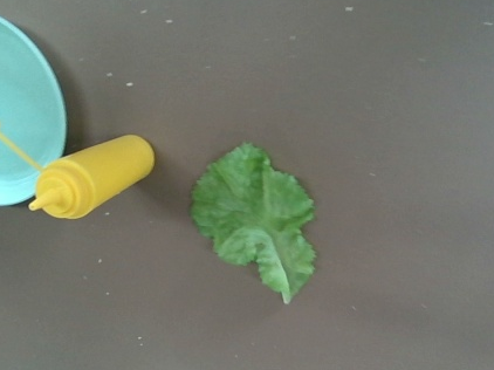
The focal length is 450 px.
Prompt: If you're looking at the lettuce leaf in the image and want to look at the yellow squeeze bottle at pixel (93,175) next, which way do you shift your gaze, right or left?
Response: left

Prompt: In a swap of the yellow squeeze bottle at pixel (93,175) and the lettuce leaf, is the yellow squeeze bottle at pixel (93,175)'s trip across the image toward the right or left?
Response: right

